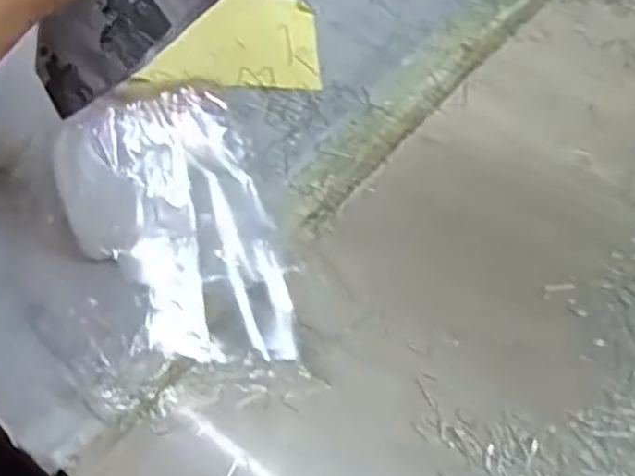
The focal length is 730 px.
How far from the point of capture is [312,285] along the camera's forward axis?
53.5 centimetres

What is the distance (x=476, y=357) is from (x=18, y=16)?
36.8 cm

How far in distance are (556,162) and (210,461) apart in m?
0.388

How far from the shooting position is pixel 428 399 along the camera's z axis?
19.72 inches

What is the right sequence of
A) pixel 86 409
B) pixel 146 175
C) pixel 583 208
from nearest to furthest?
pixel 86 409, pixel 146 175, pixel 583 208

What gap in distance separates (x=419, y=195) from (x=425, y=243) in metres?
0.048

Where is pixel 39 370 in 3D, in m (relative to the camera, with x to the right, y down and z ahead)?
(-0.183, 0.087, 0.451)

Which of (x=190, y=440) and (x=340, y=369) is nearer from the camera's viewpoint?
(x=190, y=440)

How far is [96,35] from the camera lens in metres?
0.403

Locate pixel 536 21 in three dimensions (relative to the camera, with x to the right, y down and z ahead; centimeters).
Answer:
(20.5, -21.0, 77.6)

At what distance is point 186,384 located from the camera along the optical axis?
1.555ft

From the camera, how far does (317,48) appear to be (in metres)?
0.710

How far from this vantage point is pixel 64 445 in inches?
17.01

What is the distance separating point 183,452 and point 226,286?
12.4 centimetres

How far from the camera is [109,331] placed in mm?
477

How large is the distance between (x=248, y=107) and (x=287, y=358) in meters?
0.240

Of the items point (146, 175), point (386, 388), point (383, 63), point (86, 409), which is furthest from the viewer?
point (383, 63)

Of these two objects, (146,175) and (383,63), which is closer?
(146,175)

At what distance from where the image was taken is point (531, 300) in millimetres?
563

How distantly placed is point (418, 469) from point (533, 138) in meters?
0.324

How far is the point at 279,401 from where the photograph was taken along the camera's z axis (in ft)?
1.574

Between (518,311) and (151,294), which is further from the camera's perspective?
(518,311)

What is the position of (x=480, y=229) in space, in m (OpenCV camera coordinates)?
(0.120, -0.006, 0.597)
